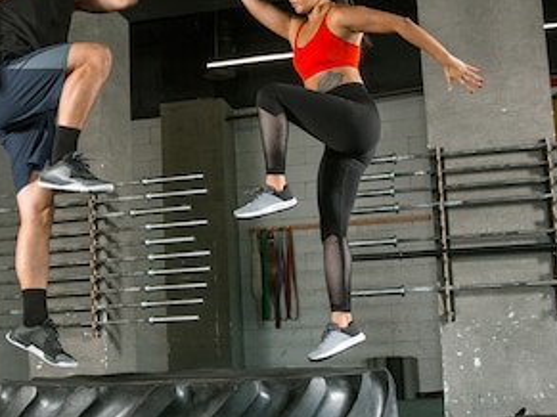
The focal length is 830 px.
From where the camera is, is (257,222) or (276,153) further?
(257,222)

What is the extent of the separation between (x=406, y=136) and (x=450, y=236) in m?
4.37

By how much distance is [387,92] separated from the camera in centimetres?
911

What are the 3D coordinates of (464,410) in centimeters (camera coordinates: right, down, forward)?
(111, 121, 498)

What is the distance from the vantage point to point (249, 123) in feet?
32.7

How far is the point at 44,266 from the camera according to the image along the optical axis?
2.60 m

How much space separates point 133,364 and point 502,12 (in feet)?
11.5

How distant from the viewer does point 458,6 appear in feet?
17.6

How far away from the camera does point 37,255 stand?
8.53 feet

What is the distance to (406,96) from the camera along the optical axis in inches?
369

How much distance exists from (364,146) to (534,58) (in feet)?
9.83

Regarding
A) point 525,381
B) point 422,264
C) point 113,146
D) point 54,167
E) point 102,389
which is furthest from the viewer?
point 422,264

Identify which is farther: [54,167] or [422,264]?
[422,264]

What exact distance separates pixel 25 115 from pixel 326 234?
1.00 meters

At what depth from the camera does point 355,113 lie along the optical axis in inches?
100

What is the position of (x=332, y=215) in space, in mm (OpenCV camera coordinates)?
(170, 21, 2632)

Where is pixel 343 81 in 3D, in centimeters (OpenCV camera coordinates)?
(21, -40, 263)

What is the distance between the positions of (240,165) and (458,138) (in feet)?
16.7

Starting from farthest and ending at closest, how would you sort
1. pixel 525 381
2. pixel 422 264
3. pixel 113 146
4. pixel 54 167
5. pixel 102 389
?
1. pixel 422 264
2. pixel 113 146
3. pixel 525 381
4. pixel 54 167
5. pixel 102 389

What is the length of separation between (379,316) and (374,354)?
0.42 metres

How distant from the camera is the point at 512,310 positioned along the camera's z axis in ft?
16.4

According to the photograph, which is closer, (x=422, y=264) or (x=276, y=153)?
(x=276, y=153)

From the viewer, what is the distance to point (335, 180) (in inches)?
104
